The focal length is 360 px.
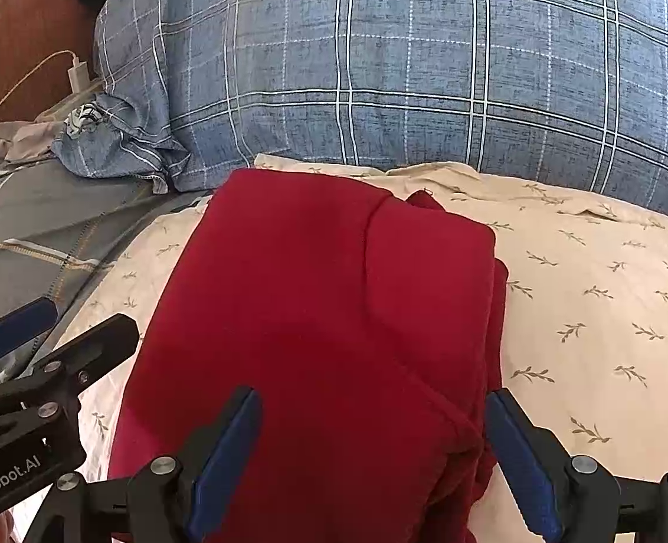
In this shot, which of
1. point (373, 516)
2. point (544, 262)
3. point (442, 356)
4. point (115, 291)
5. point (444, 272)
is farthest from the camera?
point (115, 291)

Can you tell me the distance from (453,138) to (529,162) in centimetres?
9.0

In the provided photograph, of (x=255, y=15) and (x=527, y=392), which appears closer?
(x=527, y=392)

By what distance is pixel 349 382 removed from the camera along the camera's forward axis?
0.131 m

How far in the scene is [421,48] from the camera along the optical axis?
1.088ft

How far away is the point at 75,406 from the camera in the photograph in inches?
3.80

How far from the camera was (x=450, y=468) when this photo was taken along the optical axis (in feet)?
0.365

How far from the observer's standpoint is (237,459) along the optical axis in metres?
0.084

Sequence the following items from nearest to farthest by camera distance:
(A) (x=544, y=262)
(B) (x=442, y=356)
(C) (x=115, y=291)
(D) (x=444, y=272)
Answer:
(B) (x=442, y=356) < (D) (x=444, y=272) < (A) (x=544, y=262) < (C) (x=115, y=291)

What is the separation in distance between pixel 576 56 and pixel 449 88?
154 millimetres

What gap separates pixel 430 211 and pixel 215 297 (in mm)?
120

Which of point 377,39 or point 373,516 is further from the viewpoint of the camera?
point 377,39

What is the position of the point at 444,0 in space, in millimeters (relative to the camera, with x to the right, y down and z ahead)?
(110, -298, 301)

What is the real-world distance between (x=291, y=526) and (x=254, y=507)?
1.5 cm

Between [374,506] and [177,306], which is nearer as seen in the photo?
[374,506]

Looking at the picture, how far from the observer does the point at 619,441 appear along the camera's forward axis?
138mm

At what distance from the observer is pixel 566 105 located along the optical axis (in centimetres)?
30.2

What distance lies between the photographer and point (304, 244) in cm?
17.8

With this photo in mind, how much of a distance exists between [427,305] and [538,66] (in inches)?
12.89

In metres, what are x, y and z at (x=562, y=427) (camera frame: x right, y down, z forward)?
(0.123, 0.084, 0.156)

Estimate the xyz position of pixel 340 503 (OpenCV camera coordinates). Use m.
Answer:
(0.000, 0.079, 0.107)

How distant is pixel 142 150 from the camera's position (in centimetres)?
43.3

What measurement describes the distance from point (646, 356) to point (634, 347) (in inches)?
0.44
